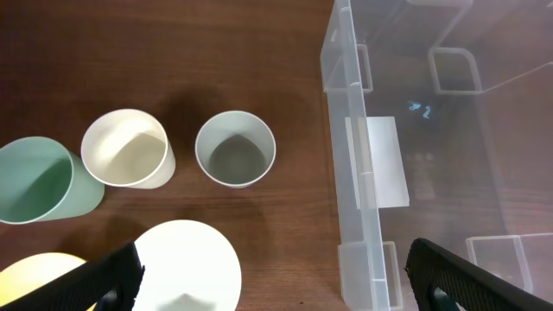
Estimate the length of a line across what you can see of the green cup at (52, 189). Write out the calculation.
Real size ≈ 7.3 cm
Endpoints: (52, 140), (52, 219)
Size in the image = 219 - 140 = 79 px
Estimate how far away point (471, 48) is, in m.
0.431
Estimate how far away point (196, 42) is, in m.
0.397
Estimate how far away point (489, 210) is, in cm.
37.4
